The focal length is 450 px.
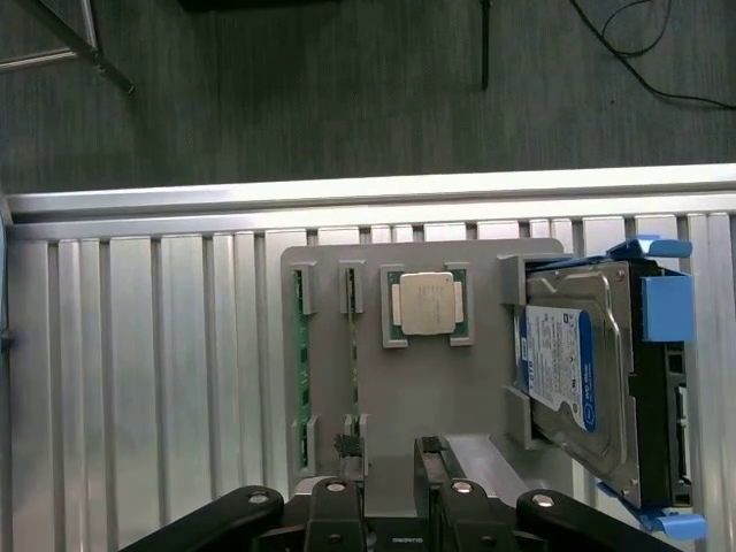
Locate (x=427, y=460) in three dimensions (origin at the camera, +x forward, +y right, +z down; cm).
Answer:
(13.3, 1.8, 5.3)

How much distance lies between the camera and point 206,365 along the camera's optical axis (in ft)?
1.112

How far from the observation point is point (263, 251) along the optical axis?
343mm

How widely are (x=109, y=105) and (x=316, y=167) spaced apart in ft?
1.915

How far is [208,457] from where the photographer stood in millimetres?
336

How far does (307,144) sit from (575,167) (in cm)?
71.1

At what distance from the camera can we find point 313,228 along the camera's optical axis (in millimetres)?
342

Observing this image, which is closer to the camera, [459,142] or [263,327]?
[263,327]

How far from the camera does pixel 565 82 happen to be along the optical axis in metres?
1.206

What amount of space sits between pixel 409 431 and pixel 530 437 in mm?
84

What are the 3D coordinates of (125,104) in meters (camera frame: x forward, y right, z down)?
(1.200, -0.645, -0.474)

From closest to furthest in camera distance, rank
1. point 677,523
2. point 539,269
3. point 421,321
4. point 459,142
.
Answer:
point 677,523 < point 539,269 < point 421,321 < point 459,142

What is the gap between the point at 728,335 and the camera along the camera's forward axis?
1.107 feet

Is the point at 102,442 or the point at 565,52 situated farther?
the point at 565,52

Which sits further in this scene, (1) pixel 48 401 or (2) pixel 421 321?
(1) pixel 48 401

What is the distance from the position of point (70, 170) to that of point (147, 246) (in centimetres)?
108.5

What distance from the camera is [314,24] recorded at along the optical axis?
1.208m

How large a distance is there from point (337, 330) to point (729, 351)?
0.968 ft

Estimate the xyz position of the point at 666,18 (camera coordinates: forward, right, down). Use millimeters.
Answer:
(1221, 816, -716)

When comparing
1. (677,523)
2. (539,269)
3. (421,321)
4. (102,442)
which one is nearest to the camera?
(677,523)

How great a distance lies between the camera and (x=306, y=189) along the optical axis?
0.343 metres

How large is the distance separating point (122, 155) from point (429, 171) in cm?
81.4

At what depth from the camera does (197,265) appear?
341mm
